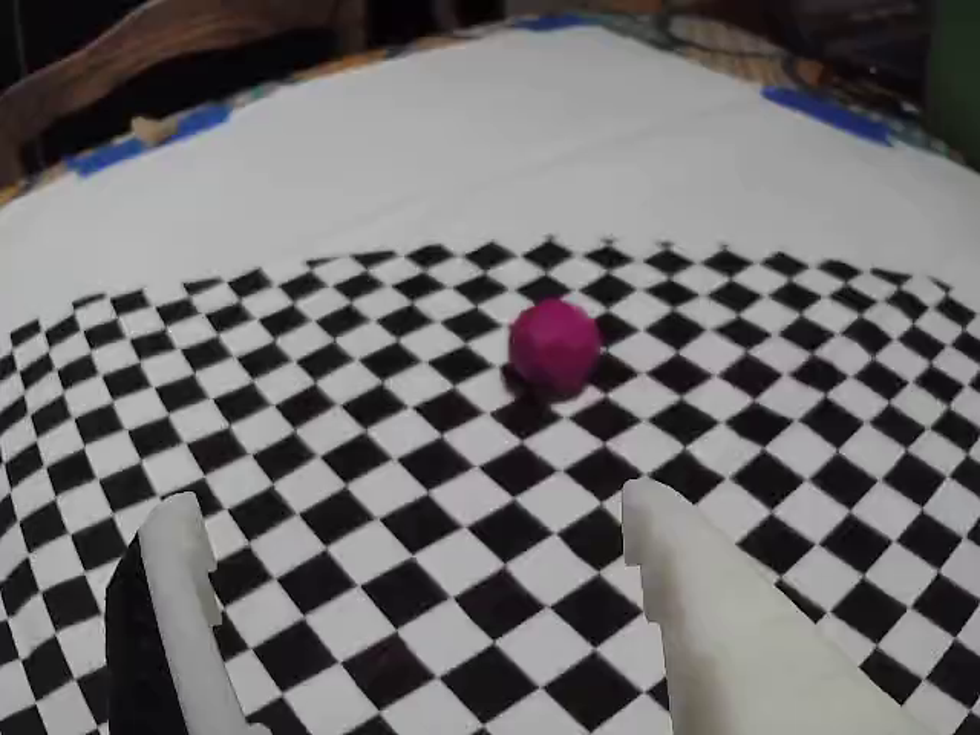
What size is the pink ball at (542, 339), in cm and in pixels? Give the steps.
Actual span ≈ 3.2 cm
Edges: (513, 325), (593, 365)
Apparent span = √((593 − 513)² + (365 − 325)²) = 89 px
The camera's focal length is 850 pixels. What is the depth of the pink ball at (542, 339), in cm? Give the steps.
Distance = focal length × actual span / apparent span = 850 × 3.2 / 89 = 30.6 cm
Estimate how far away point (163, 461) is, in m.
0.28
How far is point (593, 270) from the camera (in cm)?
38.3
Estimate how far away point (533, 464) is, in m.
0.28
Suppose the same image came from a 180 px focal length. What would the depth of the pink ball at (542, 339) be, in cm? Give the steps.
Distance = focal length × actual span / apparent span = 180 × 3.2 / 89 = 6.5 cm
